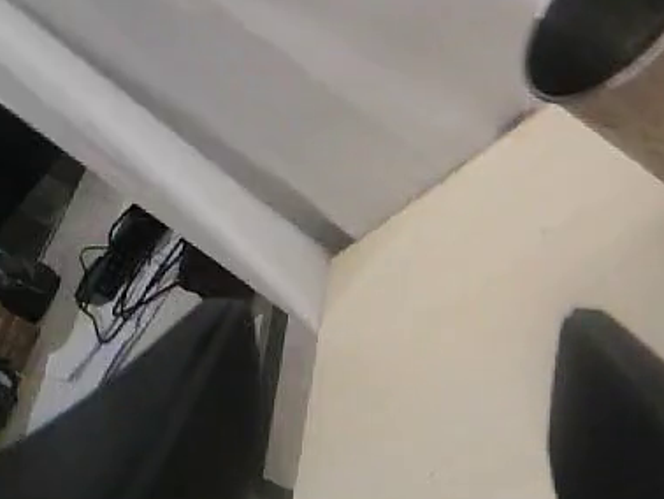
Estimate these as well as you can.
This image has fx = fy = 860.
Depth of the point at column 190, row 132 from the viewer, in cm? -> 62.1
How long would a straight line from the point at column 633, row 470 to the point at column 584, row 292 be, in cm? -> 40.3
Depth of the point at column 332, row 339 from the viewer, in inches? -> 27.0
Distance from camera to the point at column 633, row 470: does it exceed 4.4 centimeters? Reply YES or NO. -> YES
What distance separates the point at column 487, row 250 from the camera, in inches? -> 22.8
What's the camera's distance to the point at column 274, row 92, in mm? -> 592
